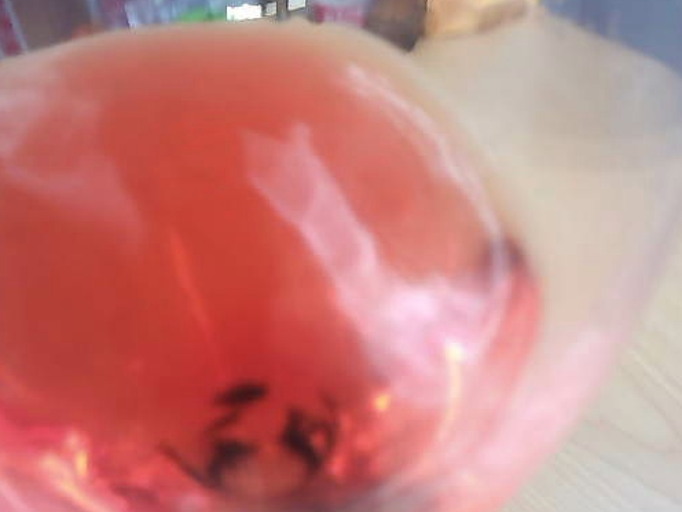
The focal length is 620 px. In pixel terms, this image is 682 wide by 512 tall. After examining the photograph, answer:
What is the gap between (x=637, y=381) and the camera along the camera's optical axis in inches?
14.00

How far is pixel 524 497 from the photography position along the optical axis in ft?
0.997

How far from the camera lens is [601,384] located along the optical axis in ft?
1.169

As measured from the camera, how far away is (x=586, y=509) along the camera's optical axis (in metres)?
0.295

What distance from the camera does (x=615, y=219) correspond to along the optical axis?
1.616 ft

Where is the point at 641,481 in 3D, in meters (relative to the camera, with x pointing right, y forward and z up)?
(0.145, 0.304, -0.109)

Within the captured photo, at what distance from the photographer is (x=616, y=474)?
1.011ft

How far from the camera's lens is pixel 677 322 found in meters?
0.391

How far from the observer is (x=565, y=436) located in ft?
1.080

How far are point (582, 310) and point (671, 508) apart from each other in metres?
0.144

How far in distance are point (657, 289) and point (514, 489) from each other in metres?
0.191

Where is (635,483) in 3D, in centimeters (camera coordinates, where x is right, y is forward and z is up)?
(14.2, 30.3, -11.0)

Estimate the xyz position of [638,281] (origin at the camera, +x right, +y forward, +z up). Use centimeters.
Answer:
(20.3, 42.7, -1.7)

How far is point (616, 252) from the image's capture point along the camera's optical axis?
458 mm
